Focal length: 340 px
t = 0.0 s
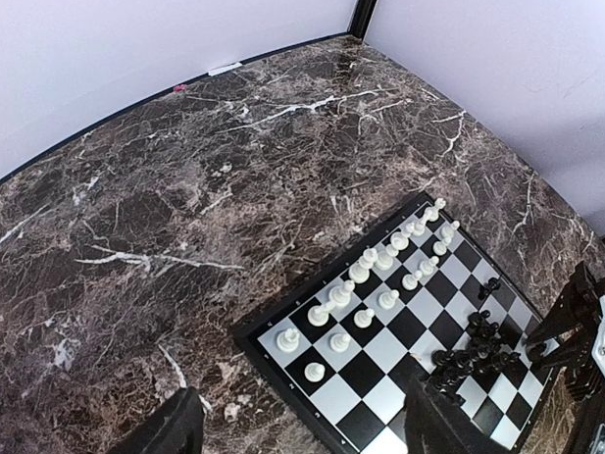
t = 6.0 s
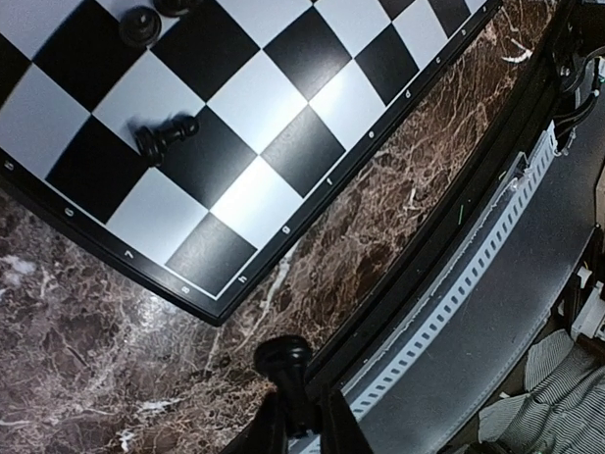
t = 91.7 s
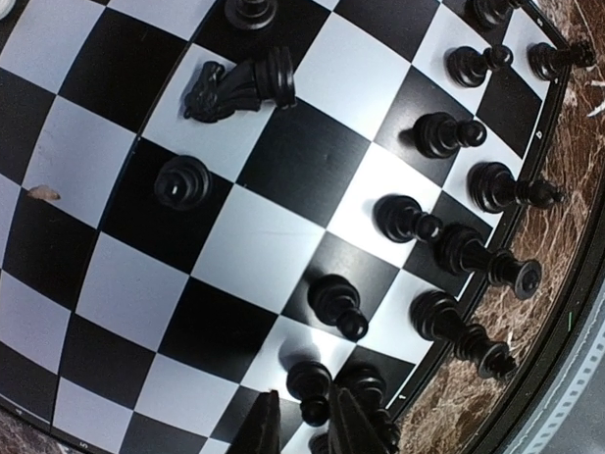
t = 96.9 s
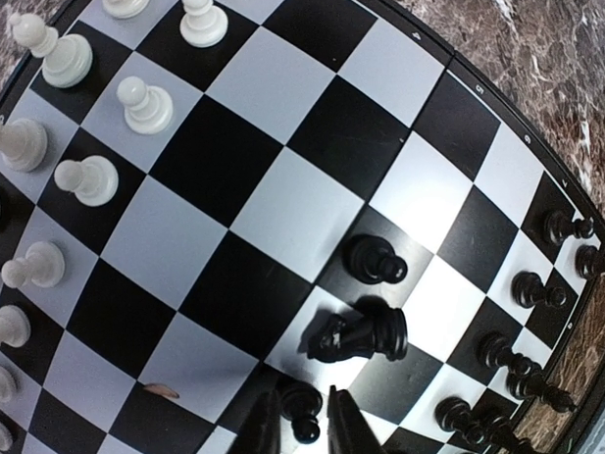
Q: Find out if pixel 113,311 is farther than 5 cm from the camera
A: yep
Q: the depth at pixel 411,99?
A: approx. 11 cm
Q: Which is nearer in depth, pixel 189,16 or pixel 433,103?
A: pixel 189,16
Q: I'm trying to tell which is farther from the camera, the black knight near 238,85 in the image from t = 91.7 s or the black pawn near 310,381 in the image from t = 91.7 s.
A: the black pawn
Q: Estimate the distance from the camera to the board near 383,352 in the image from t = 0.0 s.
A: approx. 28 cm
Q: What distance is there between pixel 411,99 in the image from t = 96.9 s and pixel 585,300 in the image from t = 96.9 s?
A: approx. 14 cm
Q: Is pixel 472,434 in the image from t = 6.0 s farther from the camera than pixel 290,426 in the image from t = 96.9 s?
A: yep
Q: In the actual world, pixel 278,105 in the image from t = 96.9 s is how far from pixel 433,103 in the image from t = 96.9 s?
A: approx. 6 cm
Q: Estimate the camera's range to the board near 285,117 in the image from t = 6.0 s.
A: approx. 14 cm
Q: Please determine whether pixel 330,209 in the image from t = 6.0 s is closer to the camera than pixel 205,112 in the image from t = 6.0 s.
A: nope
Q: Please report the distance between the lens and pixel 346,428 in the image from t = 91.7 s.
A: approx. 7 cm
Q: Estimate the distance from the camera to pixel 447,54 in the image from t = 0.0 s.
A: approx. 59 cm
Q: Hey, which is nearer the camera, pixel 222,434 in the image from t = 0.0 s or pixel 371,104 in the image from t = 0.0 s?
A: pixel 222,434 in the image from t = 0.0 s
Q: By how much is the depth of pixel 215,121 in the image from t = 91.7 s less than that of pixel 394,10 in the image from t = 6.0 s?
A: 5 cm
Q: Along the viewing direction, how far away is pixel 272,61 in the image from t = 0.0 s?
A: approx. 52 cm
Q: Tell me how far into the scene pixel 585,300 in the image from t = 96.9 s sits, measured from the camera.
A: approx. 13 cm
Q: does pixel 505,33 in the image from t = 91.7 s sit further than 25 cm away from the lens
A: nope
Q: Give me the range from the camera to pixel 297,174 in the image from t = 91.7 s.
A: approx. 10 cm
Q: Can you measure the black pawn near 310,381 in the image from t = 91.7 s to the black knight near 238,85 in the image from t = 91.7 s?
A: approx. 9 cm
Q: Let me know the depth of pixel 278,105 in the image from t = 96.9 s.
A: approx. 10 cm
